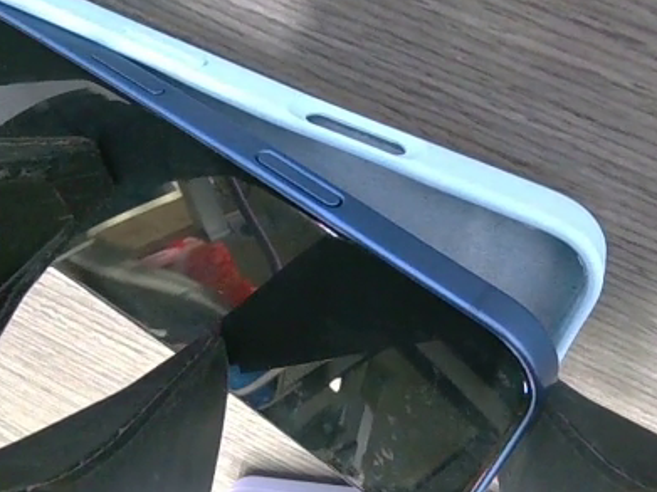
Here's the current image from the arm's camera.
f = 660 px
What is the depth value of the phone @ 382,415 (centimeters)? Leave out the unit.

12.6

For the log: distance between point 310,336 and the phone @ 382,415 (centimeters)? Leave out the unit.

2.1

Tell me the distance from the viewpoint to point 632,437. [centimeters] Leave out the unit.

8.7

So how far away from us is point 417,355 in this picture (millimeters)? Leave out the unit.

114

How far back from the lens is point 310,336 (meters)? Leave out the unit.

0.128

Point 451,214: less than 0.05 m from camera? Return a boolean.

False

